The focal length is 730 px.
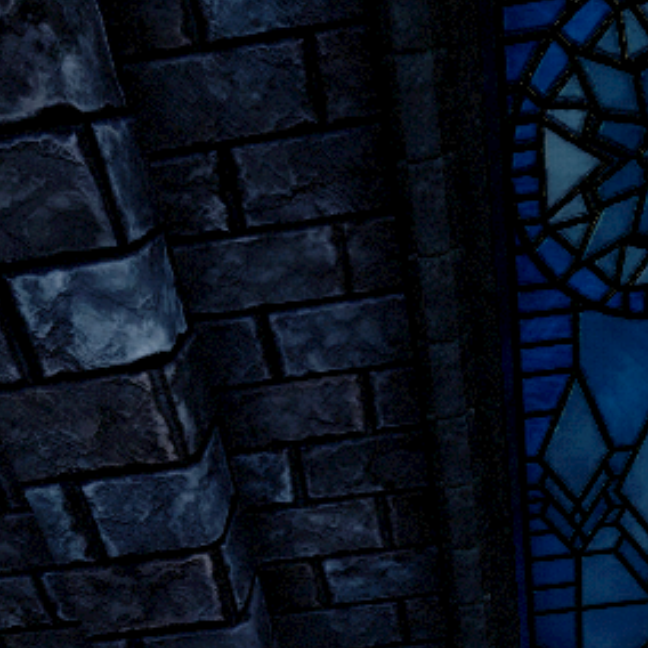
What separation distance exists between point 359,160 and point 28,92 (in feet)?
2.19

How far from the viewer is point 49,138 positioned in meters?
1.49

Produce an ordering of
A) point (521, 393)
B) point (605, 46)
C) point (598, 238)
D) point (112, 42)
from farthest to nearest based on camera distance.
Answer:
1. point (521, 393)
2. point (598, 238)
3. point (605, 46)
4. point (112, 42)

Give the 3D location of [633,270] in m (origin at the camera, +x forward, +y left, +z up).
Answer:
(2.00, -0.85, 0.14)

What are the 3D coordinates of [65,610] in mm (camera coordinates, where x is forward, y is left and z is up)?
(1926, 699, -781)

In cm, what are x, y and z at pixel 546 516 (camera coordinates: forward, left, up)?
(225, -72, -63)

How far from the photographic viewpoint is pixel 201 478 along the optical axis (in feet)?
5.68

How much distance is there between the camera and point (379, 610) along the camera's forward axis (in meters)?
2.11

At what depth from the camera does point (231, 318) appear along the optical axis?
6.11ft

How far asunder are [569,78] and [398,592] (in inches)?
57.3

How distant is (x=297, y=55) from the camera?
1.68m

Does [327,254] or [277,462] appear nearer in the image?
[327,254]

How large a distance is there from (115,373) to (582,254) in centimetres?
124

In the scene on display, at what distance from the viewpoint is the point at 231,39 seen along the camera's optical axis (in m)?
1.68

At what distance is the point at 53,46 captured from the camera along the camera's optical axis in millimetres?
1448

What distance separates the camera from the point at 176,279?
1812 mm

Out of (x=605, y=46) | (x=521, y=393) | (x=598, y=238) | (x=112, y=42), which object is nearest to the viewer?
(x=112, y=42)

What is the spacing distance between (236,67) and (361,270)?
500mm

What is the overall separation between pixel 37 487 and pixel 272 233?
2.66 ft

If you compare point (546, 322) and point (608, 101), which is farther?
point (546, 322)

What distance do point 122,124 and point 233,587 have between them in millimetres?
1103

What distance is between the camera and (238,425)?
6.41ft
